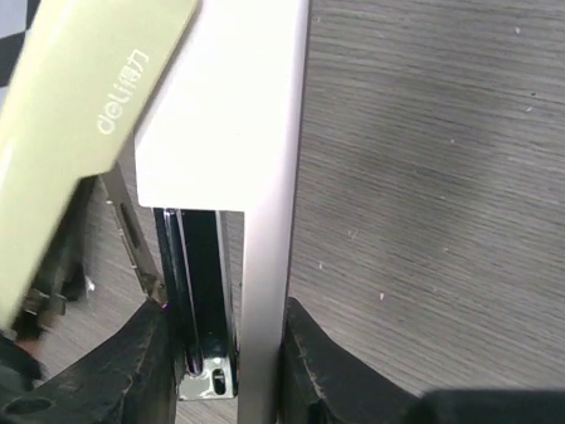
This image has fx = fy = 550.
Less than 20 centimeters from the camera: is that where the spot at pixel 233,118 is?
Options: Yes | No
Yes
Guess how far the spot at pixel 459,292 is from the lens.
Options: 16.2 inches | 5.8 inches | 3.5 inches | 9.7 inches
9.7 inches
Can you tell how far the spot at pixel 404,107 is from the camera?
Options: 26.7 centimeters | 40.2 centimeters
26.7 centimeters
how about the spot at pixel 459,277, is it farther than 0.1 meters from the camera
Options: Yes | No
Yes
